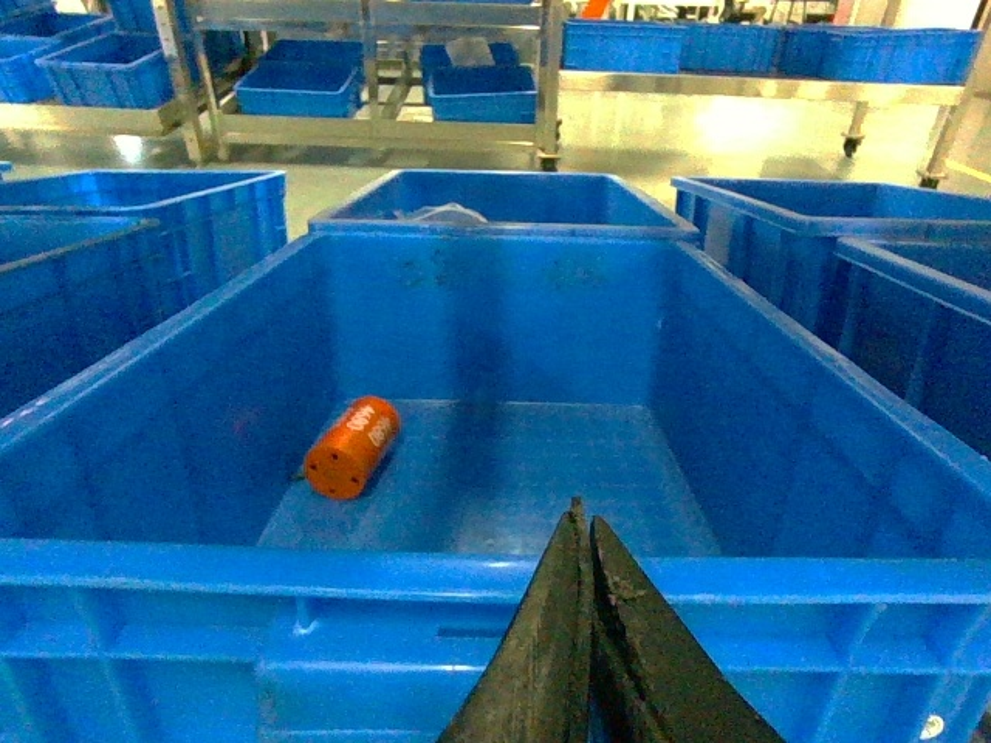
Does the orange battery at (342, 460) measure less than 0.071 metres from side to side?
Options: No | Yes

Yes

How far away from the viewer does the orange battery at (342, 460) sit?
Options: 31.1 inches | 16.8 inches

16.8 inches

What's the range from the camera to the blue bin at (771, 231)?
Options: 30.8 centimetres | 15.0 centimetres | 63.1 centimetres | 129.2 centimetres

63.1 centimetres

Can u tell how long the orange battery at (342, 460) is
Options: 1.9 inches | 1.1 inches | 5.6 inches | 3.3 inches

3.3 inches

